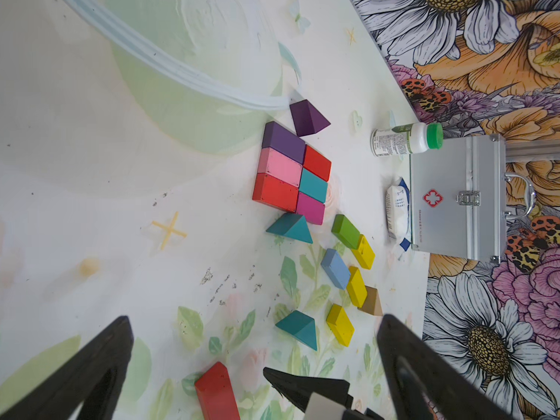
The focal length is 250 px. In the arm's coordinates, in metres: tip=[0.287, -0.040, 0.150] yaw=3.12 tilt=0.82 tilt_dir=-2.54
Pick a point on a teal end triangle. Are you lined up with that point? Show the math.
Teal end triangle: at (289, 226)
Spot straight below the gripper: (141, 252)
Offset right in the picture ≈ 0.155 m
Offset up in the picture ≈ 0.004 m
Picture right, in the arm's axes = (cos(yaw), sin(yaw)) = (cos(3.12), sin(3.12)) = (-1.000, 0.022)
Picture up, in the arm's axes = (-sin(yaw), cos(yaw)) = (-0.022, -1.000)
Move = offset right · picture right + offset up · picture up = 0.155 · (-1.000, 0.022) + 0.004 · (-0.022, -1.000) = (-0.155, -0.001) m
Target = tip + move = (0.287, -0.040) + (-0.155, -0.001) = (0.132, -0.041) m
Length of the move = √((-0.155)² + (-0.001)²) = 0.155 m
Lined up (within 0.02 m)? 0.155 ≥ 0.02, so no
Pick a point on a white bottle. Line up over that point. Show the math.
White bottle: at (416, 138)
Spot straight below the gripper: (141, 252)
Offset right in the picture ≈ 0.421 m
Offset up in the picture ≈ 0.121 m
Picture right, in the arm's axes = (cos(yaw), sin(yaw)) = (cos(3.12), sin(3.12)) = (-1.000, 0.022)
Picture up, in the arm's axes = (-sin(yaw), cos(yaw)) = (-0.022, -1.000)
Move = offset right · picture right + offset up · picture up = 0.421 · (-1.000, 0.022) + 0.121 · (-0.022, -1.000) = (-0.424, -0.112) m
Target = tip + move = (0.287, -0.040) + (-0.424, -0.112) = (-0.137, -0.152) m
Length of the move = √((-0.424)² + (-0.112)²) = 0.439 m
Lined up to begin with (within 0.02 m)? 0.439 ≥ 0.02, so no
